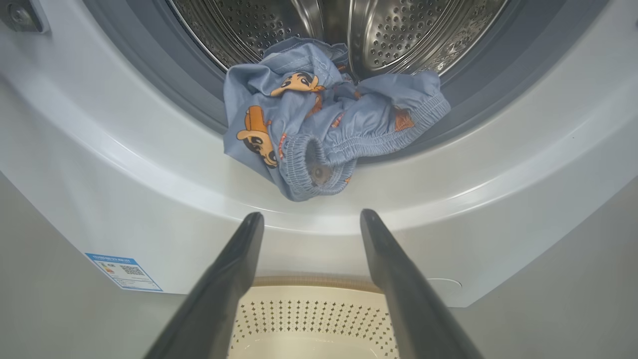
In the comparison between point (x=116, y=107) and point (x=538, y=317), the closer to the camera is point (x=116, y=107).
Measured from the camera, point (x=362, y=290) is 0.29 meters away.
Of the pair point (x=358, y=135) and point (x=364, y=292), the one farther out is point (x=364, y=292).
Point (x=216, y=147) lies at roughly 0.20 meters from the camera.
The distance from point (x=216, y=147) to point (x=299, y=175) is 0.09 meters.
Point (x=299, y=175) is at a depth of 0.15 meters.
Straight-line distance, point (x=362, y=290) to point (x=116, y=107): 0.30 meters.
